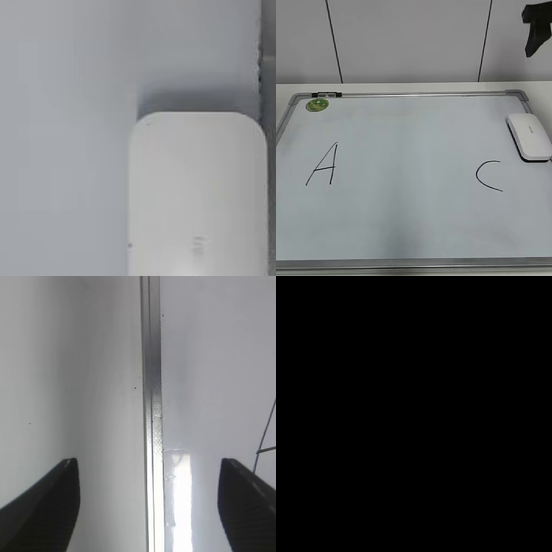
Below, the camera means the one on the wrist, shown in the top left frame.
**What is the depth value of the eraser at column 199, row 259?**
12.4 inches

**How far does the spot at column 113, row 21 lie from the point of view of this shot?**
12.5 inches

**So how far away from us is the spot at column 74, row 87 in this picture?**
12.6 inches

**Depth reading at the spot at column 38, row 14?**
12.7 inches

